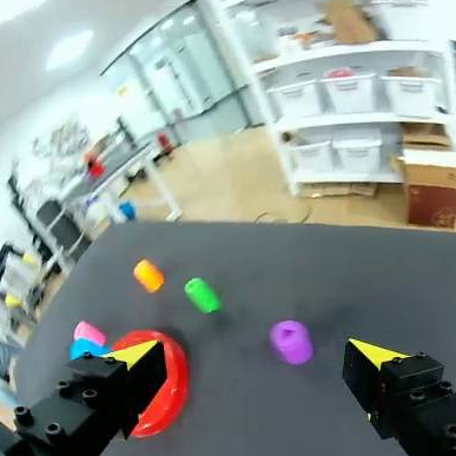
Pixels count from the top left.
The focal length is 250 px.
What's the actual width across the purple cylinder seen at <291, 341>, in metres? About 0.038 m
